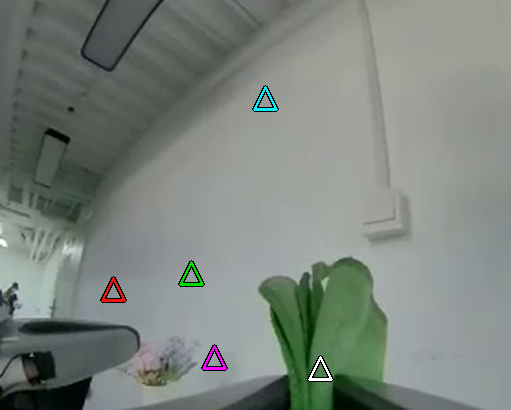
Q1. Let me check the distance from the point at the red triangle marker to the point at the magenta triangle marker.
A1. 45.9 in

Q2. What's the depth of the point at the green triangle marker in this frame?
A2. 38.5 in

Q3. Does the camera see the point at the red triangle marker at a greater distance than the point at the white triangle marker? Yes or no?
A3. Yes

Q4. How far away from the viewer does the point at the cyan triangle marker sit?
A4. 41.5 in

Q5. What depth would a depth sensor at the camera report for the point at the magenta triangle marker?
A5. 29.2 in

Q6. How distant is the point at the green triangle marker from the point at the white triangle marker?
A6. 37.0 in

